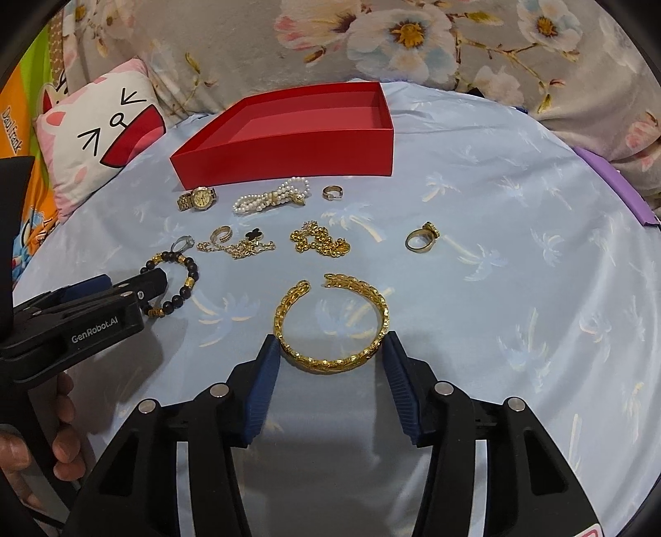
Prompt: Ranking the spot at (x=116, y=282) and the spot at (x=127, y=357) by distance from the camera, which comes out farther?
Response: The spot at (x=116, y=282) lies farther out.

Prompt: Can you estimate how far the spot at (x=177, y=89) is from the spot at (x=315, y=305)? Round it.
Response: Straight line: 69 centimetres.

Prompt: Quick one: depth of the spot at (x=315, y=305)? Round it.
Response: Approximately 14 centimetres.

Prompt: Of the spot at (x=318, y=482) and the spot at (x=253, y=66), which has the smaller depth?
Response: That would be the spot at (x=318, y=482).

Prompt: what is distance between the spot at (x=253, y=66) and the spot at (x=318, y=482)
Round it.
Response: About 66 centimetres.

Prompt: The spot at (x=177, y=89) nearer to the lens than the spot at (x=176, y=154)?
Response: no

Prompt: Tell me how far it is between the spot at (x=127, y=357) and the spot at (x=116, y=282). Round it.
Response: I'd say 9 centimetres.

